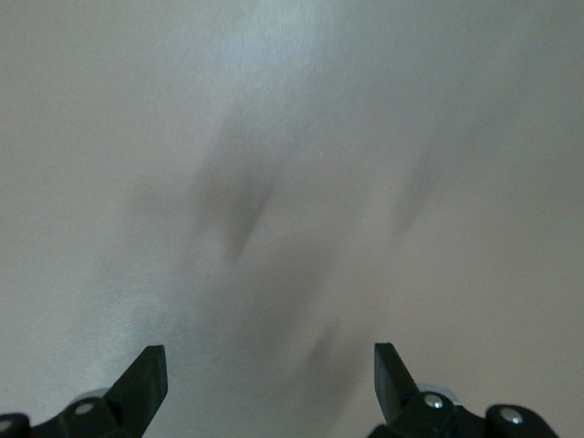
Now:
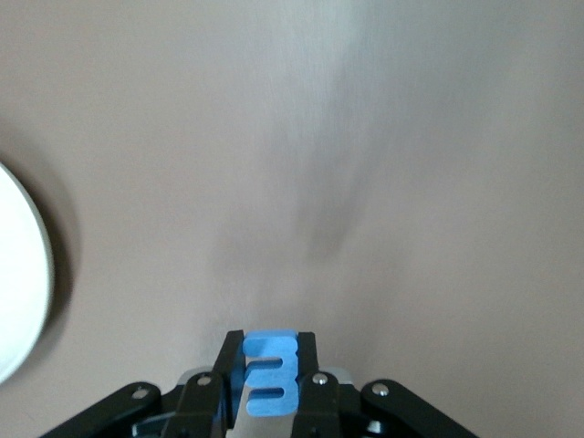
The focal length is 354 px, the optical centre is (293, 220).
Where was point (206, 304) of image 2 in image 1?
[45, 365]
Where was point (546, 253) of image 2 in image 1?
[428, 347]
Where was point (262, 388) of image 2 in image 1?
moved
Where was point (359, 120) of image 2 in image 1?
[254, 182]
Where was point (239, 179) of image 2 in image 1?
[100, 227]
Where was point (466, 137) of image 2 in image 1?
[369, 219]
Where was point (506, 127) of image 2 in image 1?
[412, 215]
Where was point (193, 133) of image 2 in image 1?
[44, 163]
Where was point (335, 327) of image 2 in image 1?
[199, 401]
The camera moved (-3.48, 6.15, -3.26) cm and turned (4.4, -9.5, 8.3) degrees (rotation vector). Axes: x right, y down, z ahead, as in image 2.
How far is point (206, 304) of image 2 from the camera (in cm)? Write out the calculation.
Same point in image 1: (45, 365)
Lens distortion: small
Corrected for the turn = (45, 365) rotated by (-4.4, 9.5, -8.3) degrees = (140, 412)
Disparity in y = 412 - 304 = 108 px
Pixels from centre = 412 - 220 = 192 px
Depth = (focal length * move down - pixels from centre * move ahead) / disparity = (354 * 6.15 - 192 * (-3.26)) / 108 = (2177.1 - (-625.92)) / 108 = 2803.02 / 108 = 26.0 cm
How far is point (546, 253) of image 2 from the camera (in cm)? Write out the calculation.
Same point in image 1: (428, 347)
Lens distortion: small
Corrected for the turn = (428, 347) rotated by (-4.4, 9.5, -8.3) degrees = (528, 363)
Disparity in y = 363 - 253 = 110 px
Pixels from centre = 363 - 220 = 143 px
Depth = (focal length * move down - pixels from centre * move ahead) / disparity = (354 * 6.15 - 143 * (-3.26)) / 110 = (2177.1 - (-466.18)) / 110 = 2643.28 / 110 = 24.0 cm
